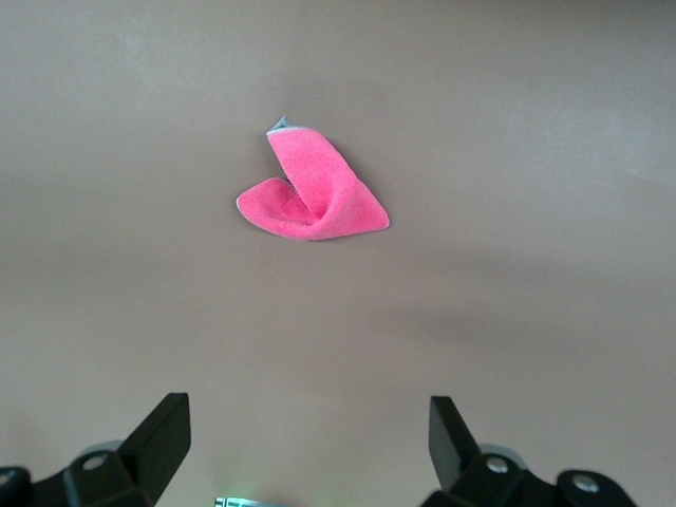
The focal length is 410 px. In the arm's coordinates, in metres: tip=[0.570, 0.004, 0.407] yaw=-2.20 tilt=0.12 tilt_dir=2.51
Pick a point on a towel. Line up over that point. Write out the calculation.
Towel: pixel (320, 201)
Spot straight below the gripper: (329, 234)
Gap right in the picture ≈ -0.010 m
Gap up in the picture ≈ 0.044 m
Picture right, in the arm's axes = (cos(yaw), sin(yaw)) = (cos(-2.20), sin(-2.20)) = (-0.589, -0.808)
Picture up, in the arm's axes = (-sin(yaw), cos(yaw)) = (0.808, -0.589)
Move = gap right × picture right + gap up × picture up = -0.010 × (-0.589, -0.808) + 0.044 × (0.808, -0.589) = (0.041, -0.018) m
Goal = tip + move = (0.570, 0.004) + (0.041, -0.018) = (0.611, -0.014) m
Length of the move = √(0.041² + (-0.018)²) = 0.045 m
Lined up already (within 0.02 m)? 0.045 ≥ 0.02, so no
